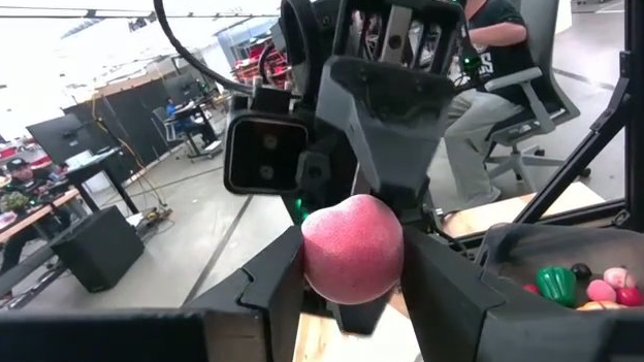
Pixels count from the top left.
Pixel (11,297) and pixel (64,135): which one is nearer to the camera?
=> pixel (11,297)
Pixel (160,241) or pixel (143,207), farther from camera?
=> pixel (143,207)
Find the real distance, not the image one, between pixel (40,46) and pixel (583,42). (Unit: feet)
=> 23.2 ft
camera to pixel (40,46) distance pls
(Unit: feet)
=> 15.1 ft
